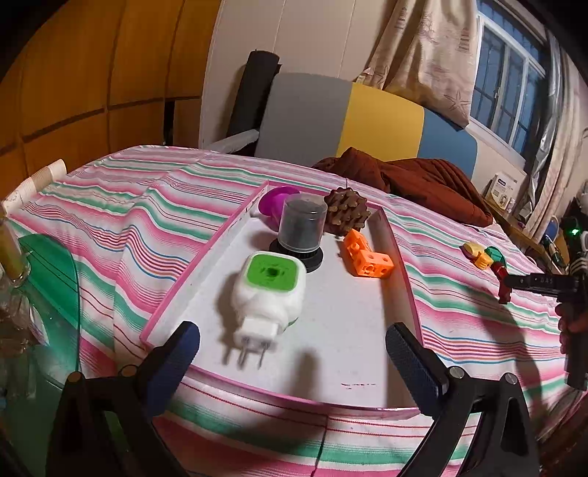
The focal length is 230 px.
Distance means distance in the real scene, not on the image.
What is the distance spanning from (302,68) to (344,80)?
0.963 ft

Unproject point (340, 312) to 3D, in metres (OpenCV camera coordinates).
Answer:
(0.043, 0.050, 0.194)

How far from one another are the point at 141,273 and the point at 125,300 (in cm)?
4.3

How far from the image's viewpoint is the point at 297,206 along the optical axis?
0.21 metres

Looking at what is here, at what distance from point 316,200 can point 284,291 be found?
10.8 centimetres

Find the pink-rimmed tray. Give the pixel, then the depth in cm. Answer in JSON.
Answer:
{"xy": [371, 352], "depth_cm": 16.3}

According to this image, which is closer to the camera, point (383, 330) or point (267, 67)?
point (383, 330)

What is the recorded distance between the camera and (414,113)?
0.81m

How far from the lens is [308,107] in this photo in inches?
34.68

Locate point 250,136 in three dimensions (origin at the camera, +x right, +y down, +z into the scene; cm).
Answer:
(-18.5, -52.8, 88.3)

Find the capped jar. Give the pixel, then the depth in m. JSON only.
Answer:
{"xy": [302, 227], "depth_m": 0.207}

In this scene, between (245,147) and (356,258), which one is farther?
(245,147)

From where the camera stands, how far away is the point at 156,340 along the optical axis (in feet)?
0.42

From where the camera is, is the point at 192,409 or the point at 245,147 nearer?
the point at 192,409

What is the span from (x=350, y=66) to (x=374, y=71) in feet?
0.44

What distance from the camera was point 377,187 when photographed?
52.5cm

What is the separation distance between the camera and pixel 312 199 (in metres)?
0.22

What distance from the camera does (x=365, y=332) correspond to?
179mm

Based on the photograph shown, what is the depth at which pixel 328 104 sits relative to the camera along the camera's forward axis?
33.89 inches
